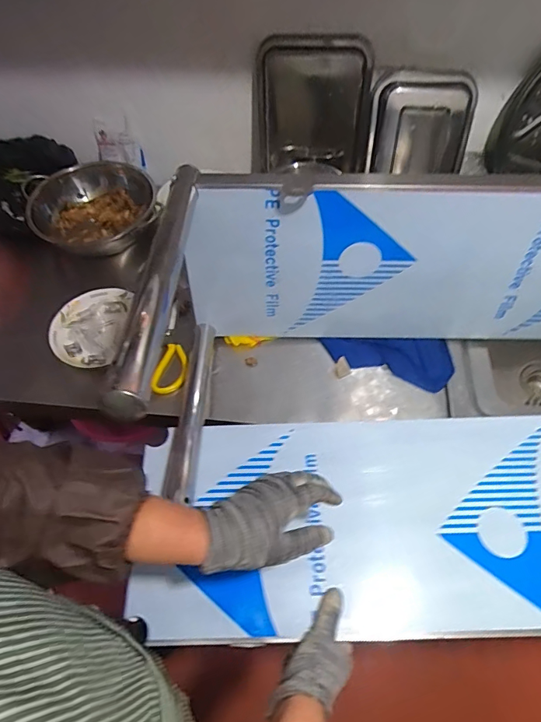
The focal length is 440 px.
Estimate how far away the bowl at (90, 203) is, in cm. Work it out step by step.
Opposite edges: (25, 208), (156, 208)
True size ≈ 28.8 cm
Apparent size = 156 - 25 = 131 px
Distance = focal length * true size / apparent size = 440 * 28.8 / 131 = 96.7 cm
